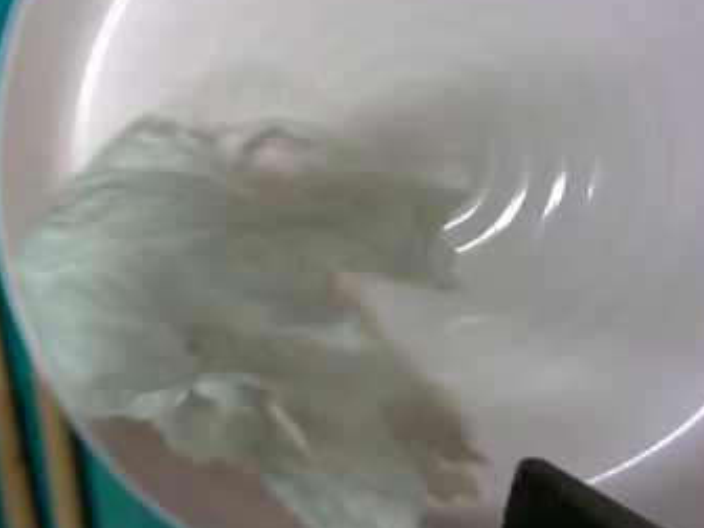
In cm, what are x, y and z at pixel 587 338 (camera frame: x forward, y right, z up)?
(15.8, 4.9, -1.6)

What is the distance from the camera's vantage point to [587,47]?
0.513 ft

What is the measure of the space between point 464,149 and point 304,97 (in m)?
0.038

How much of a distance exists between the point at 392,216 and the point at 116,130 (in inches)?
2.67

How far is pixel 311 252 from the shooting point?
15.6 centimetres

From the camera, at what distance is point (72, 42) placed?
14.9cm

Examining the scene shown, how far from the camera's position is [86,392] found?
0.472 feet

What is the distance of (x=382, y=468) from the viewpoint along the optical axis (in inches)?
6.04

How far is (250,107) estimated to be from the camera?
0.157m

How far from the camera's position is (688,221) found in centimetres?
15.6

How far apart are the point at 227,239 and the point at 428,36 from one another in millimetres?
64

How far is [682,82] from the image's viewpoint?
6.13 inches

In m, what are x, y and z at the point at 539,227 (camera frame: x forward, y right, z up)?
(0.158, 0.040, 0.008)

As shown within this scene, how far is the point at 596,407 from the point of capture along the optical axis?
0.157 m

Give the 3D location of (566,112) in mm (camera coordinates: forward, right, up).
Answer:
(157, 45, 33)

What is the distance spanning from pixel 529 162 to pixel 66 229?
105 millimetres

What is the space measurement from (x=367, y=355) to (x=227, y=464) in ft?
0.131

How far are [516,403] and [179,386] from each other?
0.074 metres
